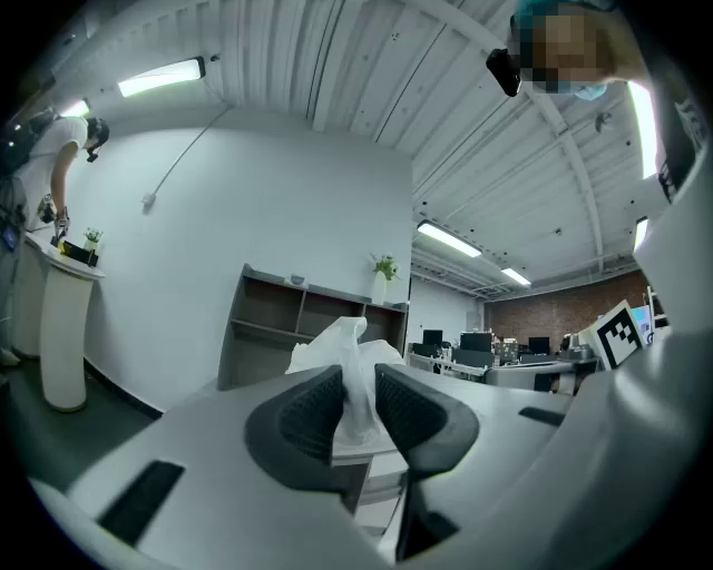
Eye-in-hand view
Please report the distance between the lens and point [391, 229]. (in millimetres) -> Roughly 1170 mm.
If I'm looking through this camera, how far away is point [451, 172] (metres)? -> 1.426 m from the camera.
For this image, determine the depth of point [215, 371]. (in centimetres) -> 65.2 cm or so.
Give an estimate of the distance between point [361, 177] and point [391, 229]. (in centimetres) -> They're about 49.1 cm apart.
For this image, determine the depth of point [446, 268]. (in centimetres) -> Roughly 349.1 cm.
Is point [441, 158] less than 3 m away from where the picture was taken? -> Yes.
